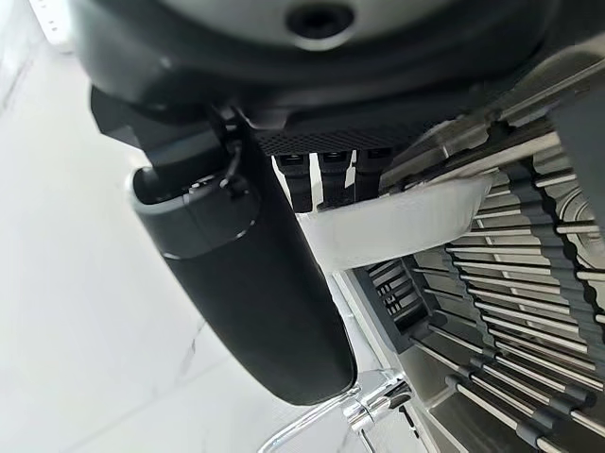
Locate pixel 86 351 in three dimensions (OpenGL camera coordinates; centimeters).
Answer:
(-33.9, -18.5, -45.0)

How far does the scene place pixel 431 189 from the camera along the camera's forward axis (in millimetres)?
157

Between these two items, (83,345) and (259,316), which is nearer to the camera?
(259,316)

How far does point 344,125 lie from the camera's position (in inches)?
2.53

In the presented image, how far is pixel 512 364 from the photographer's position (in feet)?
0.823

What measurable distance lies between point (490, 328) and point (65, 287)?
1.892 ft

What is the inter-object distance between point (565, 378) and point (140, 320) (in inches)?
20.94

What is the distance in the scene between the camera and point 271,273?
0.207 feet

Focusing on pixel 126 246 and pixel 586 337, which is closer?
pixel 586 337

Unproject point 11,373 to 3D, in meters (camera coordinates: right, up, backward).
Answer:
(-0.443, -0.212, -0.426)

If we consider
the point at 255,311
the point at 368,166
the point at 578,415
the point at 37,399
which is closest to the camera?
the point at 255,311

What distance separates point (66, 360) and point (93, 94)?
0.561m

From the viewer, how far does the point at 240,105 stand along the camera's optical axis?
5.2 centimetres

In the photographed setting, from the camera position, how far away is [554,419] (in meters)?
0.198

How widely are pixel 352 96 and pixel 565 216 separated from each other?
17.9 cm

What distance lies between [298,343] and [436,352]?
0.315 metres

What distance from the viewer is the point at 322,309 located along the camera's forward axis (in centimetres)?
7.3

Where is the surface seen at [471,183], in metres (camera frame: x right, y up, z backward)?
(0.096, 0.029, -0.159)

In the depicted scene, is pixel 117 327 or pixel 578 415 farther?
pixel 117 327

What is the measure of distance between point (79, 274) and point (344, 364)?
52.1 cm

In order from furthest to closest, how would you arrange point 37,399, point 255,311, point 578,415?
point 37,399, point 578,415, point 255,311

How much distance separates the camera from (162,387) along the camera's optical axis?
470 mm

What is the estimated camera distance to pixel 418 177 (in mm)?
203
